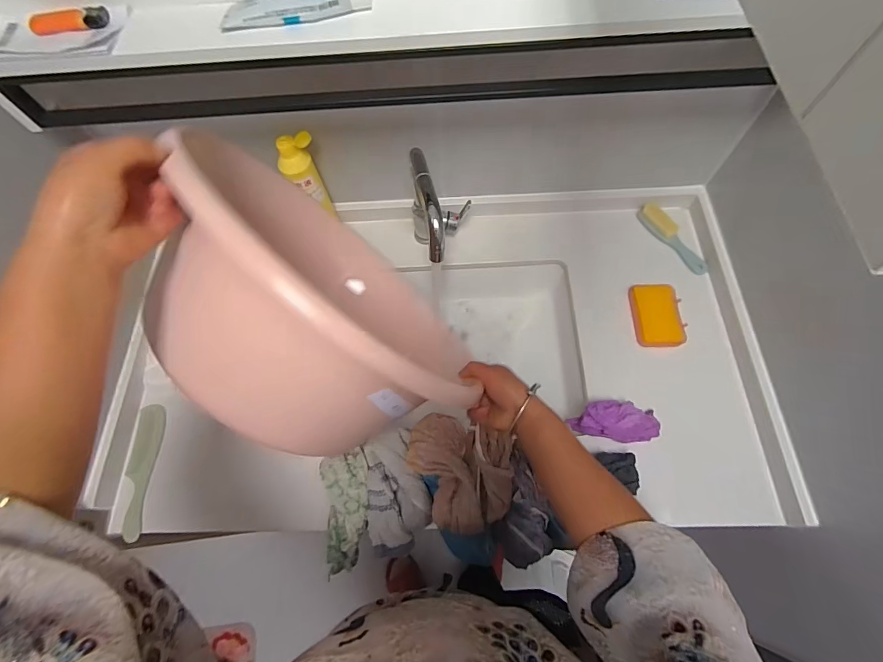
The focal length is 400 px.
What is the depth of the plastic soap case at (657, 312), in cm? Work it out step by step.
Opposite edges: (657, 284), (657, 348)
Actual size across the line of sight ≈ 11.0 cm
Size in pixels = 348 − 284 = 64 px
Distance = focal length × actual size / size in pixels = 400 × 11.0 / 64 = 68.8 cm
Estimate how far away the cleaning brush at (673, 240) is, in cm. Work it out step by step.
Opposite edges: (640, 207), (707, 271)
Actual size across the line of sight ≈ 17.6 cm
Size in pixels = √((707 − 640)² + (271 − 207)²) = 93 px
Distance = focal length × actual size / size in pixels = 400 × 17.6 / 93 = 75.7 cm
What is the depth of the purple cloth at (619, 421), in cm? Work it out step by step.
Opposite edges: (568, 419), (658, 437)
Actual size across the line of sight ≈ 14.2 cm
Size in pixels = √((658 − 568)² + (437 − 419)²) = 92 px
Distance = focal length × actual size / size in pixels = 400 × 14.2 / 92 = 61.7 cm
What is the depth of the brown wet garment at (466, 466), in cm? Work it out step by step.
Opposite edges: (457, 418), (457, 534)
Actual size across the line of sight ≈ 16.0 cm
Size in pixels = 534 − 418 = 116 px
Distance = focal length × actual size / size in pixels = 400 × 16.0 / 116 = 55.2 cm
